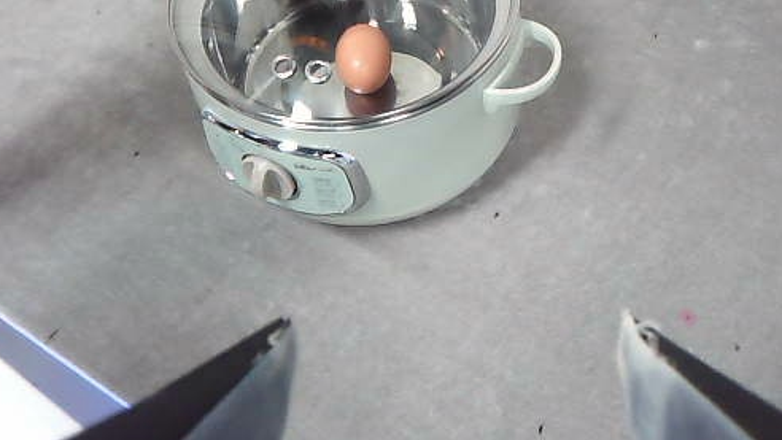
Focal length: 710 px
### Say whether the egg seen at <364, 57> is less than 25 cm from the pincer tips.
No

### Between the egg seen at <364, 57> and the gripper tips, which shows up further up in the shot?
The egg seen at <364, 57>

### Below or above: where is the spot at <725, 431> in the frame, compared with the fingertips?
Below

